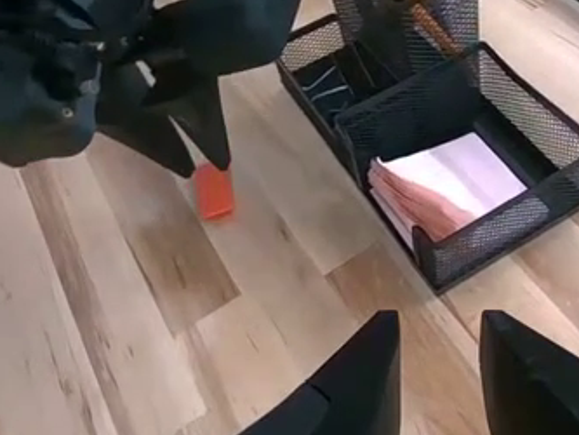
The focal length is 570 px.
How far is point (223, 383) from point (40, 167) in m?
0.228

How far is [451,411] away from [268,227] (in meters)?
0.156

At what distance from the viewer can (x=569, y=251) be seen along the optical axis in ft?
0.958

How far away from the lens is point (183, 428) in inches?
11.70

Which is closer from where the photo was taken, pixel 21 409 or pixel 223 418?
pixel 223 418

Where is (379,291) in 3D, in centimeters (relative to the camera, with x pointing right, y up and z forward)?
(5.0, -4.1, 31.1)

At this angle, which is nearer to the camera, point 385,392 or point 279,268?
point 385,392

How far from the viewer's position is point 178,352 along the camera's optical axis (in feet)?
1.060

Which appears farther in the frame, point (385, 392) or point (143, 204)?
point (143, 204)

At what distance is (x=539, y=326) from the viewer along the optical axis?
0.274 metres

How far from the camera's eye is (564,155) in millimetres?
297

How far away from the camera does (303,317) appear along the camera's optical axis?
314 millimetres

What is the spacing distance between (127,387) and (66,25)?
18.2 cm

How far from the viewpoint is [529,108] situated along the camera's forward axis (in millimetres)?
307

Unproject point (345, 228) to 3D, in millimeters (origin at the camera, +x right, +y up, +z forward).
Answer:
(34, -7, 341)

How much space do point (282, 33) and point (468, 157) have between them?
0.137m

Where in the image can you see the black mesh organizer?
[472,166]

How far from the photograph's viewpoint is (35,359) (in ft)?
1.138
